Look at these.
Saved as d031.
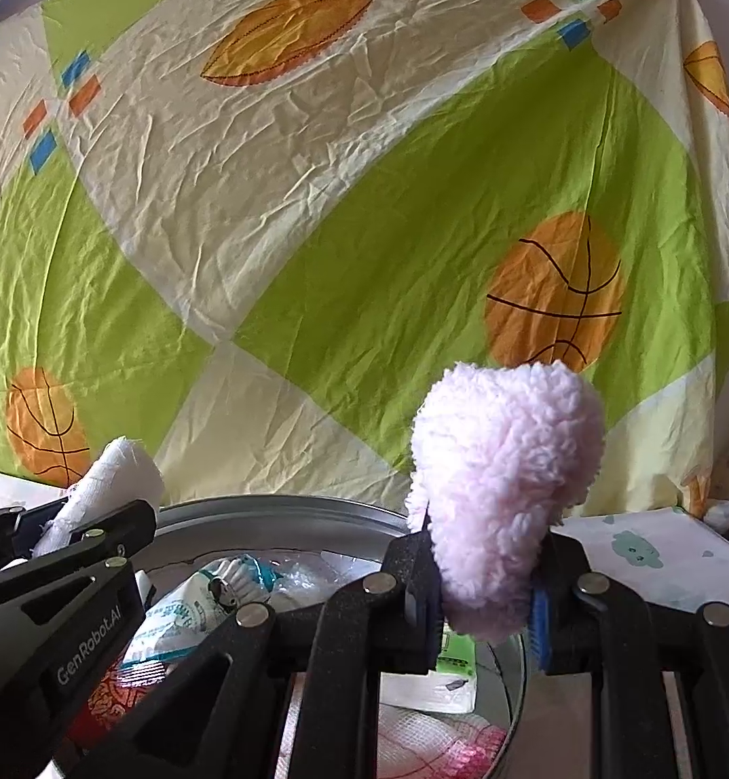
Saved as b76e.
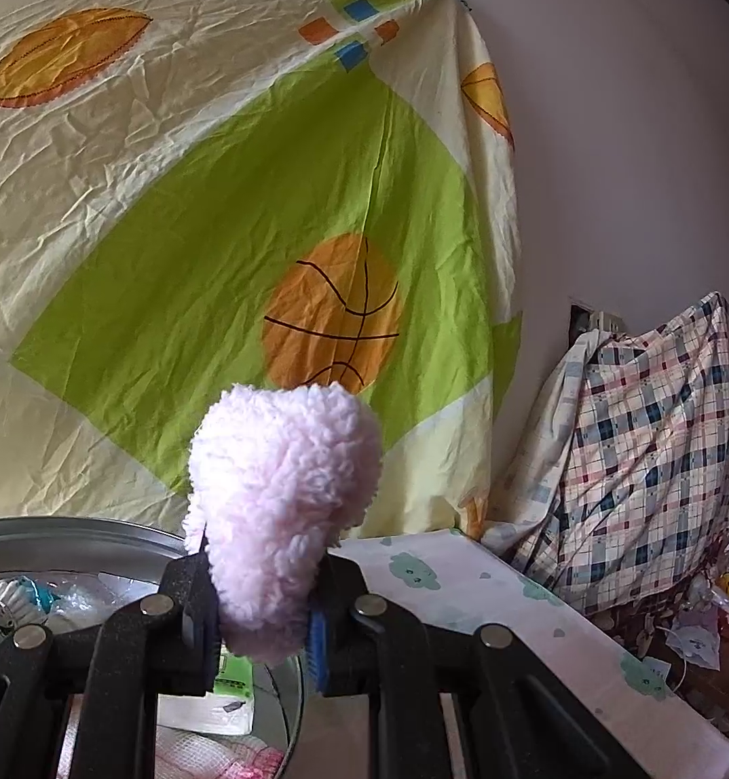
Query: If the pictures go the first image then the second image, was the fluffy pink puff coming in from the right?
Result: Yes.
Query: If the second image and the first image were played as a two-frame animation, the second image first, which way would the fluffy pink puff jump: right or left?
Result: Right.
